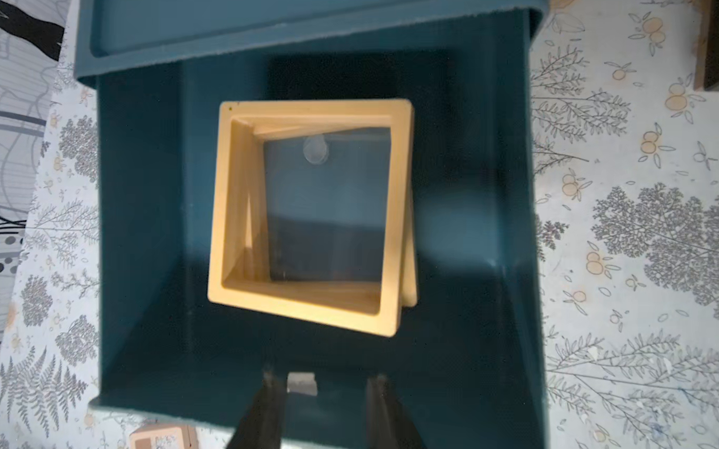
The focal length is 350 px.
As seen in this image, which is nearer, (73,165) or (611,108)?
(611,108)

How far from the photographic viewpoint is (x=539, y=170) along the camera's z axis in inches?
12.26

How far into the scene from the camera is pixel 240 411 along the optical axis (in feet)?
0.468

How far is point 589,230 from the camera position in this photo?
0.302m

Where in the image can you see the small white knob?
(301, 383)

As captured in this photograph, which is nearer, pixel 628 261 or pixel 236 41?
pixel 236 41

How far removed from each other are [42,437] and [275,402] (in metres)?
0.548

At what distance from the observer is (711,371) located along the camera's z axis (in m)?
0.286

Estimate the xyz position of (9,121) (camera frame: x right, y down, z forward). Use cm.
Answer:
(-50.3, -13.8, 44.7)

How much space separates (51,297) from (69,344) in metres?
0.064

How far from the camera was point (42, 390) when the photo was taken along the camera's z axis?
0.424 m

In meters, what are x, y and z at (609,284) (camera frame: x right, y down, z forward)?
(0.191, 0.042, 0.299)

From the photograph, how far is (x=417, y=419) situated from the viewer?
0.468ft

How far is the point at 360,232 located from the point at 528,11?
11.0cm

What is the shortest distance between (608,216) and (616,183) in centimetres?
2.5

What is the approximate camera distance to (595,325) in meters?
0.301

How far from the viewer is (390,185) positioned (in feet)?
0.499

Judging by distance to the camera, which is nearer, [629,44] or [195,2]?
[195,2]
